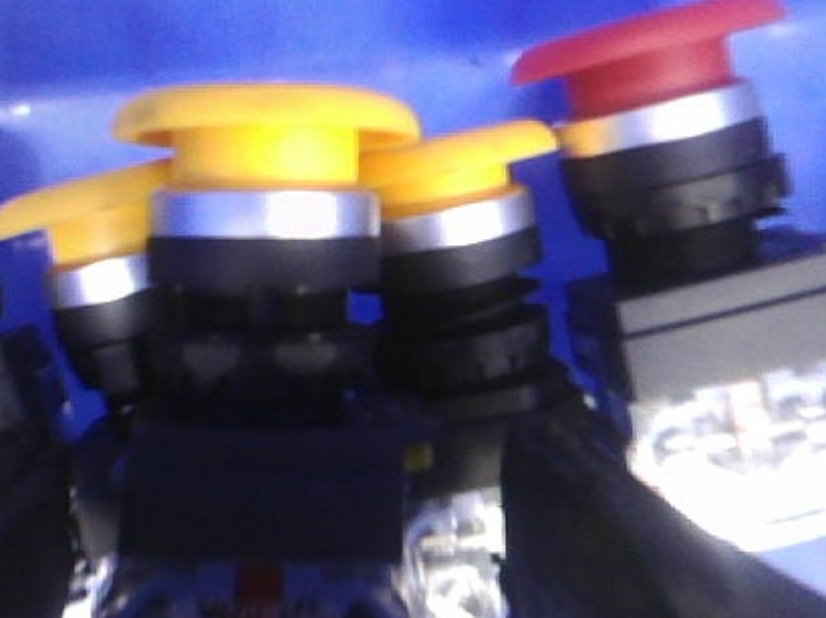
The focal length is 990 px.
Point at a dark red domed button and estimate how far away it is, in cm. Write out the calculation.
Pixel: (655, 57)
Edges: (641, 15), (662, 99)
Size in the image = sqrt((662 - 641)^2 + (99 - 15)^2) = 87 px
Actual size ≈ 1.2 cm
Distance from the camera = focal length * actual size / size in the image = 990 * 1.2 / 87 = 13.7 cm
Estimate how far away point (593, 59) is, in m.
0.14
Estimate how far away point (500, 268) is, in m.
0.14
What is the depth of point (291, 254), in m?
0.11
